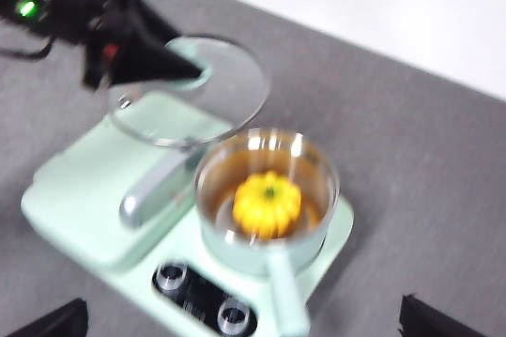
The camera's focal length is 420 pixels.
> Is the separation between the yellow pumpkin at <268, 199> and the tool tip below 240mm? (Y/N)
N
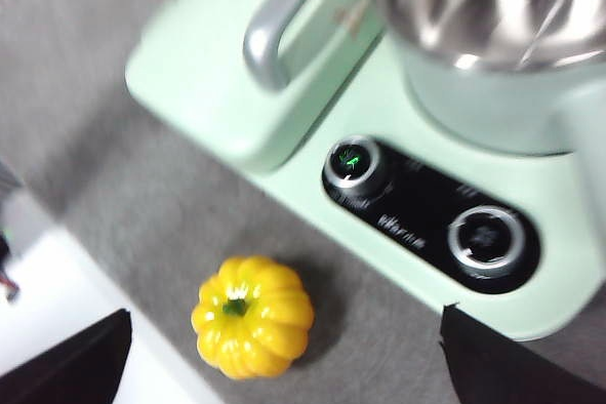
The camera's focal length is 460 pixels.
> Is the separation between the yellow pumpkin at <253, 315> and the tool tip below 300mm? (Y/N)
Y
